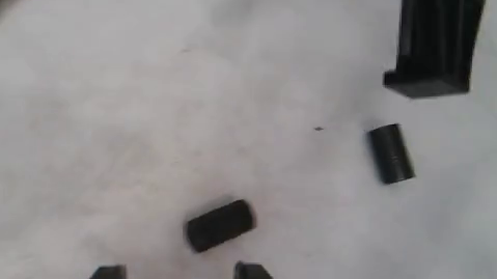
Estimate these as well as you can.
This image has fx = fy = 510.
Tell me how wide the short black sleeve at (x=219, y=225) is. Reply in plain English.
Close to 0.02 m.
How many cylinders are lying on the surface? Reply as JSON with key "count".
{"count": 2}
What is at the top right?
It is a black, blocky part, probably a piece of the gripper.
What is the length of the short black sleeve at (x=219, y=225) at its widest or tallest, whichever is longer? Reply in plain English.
Approximately 0.04 m.
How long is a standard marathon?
A standard marathon is about 42.2 kilometres long.
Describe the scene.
Two short black cylinders lie apart on a pale, whitish surface, with a small dark speck between them. A black blocky part reaches in from the top right, and dark tips show at the bottom edge. The picture is rather blurry.
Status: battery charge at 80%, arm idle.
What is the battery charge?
80%
